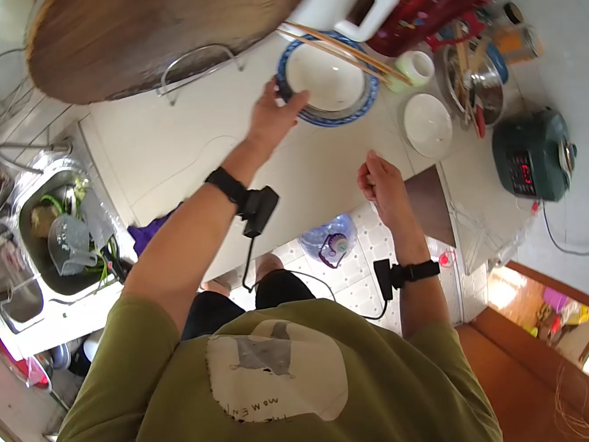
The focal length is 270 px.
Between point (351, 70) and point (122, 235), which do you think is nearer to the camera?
point (351, 70)

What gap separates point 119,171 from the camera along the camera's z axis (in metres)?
0.484

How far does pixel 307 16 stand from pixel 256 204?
0.345m

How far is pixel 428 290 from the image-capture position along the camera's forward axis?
1.265ft

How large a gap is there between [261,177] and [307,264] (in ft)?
3.216

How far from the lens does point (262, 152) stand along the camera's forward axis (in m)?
0.368

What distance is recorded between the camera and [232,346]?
0.260 m

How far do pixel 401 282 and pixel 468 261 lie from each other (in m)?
0.421

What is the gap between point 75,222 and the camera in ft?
1.779

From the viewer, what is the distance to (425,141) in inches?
21.16

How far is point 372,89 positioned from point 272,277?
1.812 ft

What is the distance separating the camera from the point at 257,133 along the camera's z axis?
361 millimetres

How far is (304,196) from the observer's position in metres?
0.556

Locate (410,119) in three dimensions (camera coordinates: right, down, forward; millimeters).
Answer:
(247, -210, 506)

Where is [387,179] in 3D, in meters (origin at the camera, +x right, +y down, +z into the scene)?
(0.156, -0.069, 0.434)

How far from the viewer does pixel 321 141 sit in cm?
54.2

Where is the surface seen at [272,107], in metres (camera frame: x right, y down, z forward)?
(-0.031, -0.167, 0.377)

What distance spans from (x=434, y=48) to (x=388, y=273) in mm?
452

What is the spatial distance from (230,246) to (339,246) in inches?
21.13
